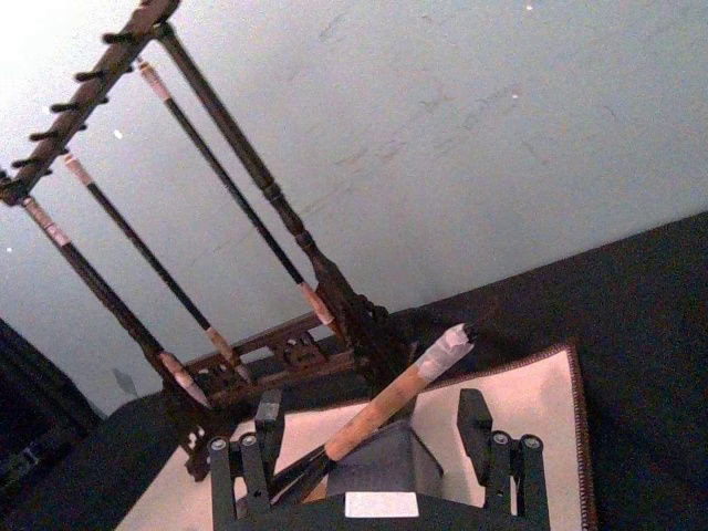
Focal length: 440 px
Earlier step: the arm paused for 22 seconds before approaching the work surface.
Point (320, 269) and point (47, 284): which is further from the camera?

point (47, 284)

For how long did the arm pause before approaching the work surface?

The arm paused for 22 seconds.

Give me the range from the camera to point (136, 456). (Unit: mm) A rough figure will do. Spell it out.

six hundred twenty-nine millimetres

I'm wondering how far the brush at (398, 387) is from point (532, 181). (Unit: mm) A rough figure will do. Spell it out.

two hundred fifty-one millimetres

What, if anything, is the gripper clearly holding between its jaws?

The gripper's jaws are apart, and it is not clearly holding anything.

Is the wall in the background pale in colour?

Yes, the wall in the background is pale.

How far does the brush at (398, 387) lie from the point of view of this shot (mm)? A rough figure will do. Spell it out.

two hundred thirty-four millimetres

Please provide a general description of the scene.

A dark, carved rack with a row of pegs holds several hanging brushes in front of a pale wall. Below it, a light mat with a dark stitched edge lies on a black surface. Two dark gripper jaws are visible in the foreground, near a dark grey object and a light brown cylindrical object with a whitish wrapped end.

